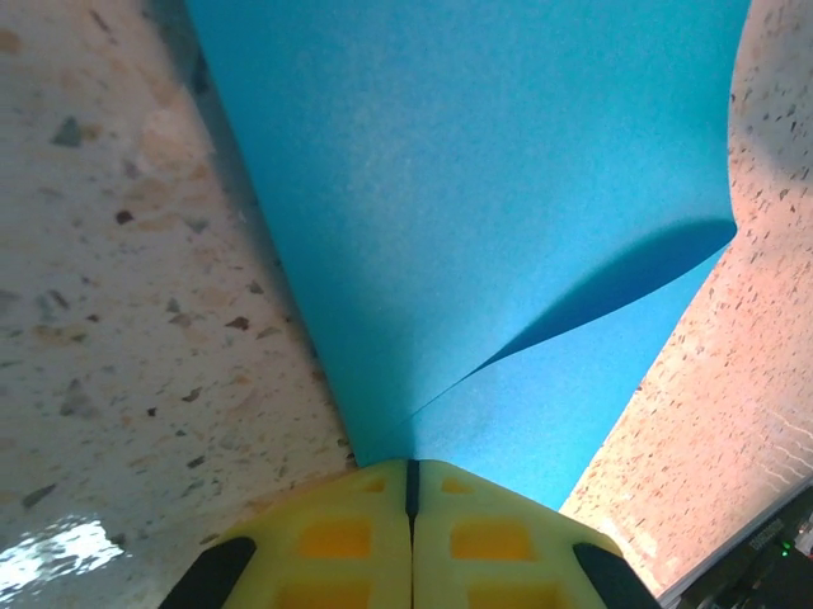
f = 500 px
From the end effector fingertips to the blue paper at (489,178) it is 58 mm.
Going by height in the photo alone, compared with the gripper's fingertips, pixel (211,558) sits lower.
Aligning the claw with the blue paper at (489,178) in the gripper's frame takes 11 mm right and 56 mm up.
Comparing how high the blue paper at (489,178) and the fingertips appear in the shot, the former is higher.
